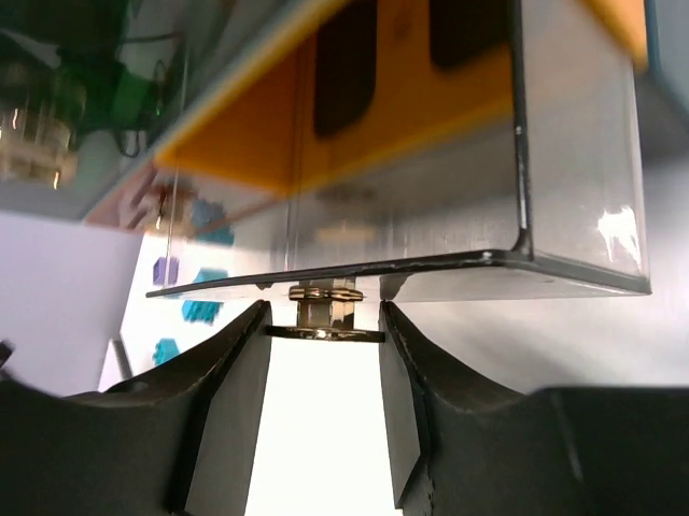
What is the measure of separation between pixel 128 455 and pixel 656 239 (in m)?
0.19

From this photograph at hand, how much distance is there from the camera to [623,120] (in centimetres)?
10.2

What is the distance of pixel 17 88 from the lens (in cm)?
13.1

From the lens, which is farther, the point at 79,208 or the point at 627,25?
the point at 79,208

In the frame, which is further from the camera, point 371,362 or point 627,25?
point 371,362

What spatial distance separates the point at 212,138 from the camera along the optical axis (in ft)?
0.64

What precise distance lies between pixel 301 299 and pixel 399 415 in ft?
0.15

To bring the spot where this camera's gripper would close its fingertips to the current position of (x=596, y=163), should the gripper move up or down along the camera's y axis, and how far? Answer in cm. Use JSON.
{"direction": "up", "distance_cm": 3.8}

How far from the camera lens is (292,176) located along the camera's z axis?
0.22 metres

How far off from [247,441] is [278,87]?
0.592 ft

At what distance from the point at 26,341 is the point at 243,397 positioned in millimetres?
881

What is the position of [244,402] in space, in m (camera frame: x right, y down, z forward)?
(-0.025, 0.035, 0.106)

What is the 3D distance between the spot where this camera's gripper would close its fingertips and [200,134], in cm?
10.4

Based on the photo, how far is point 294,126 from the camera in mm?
224

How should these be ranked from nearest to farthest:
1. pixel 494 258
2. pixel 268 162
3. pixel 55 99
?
1. pixel 494 258
2. pixel 55 99
3. pixel 268 162

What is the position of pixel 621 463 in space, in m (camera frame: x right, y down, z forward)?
(0.020, 0.014, 0.029)

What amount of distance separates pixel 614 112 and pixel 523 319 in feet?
0.41

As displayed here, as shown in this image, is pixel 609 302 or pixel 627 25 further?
pixel 609 302

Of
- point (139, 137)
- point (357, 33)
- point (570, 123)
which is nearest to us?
point (570, 123)

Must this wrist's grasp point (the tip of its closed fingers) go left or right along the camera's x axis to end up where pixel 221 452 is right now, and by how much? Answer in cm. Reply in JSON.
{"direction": "left", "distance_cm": 1.9}

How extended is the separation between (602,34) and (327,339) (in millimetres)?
102

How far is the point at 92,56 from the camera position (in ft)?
0.38

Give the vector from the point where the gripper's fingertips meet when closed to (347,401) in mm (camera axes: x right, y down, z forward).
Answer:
(8, 80, 146)

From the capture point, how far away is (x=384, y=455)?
0.26m

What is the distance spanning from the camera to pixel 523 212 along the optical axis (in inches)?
2.70

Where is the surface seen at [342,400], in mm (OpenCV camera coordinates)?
(-1, 97, 298)

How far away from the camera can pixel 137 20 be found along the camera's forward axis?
0.338 feet
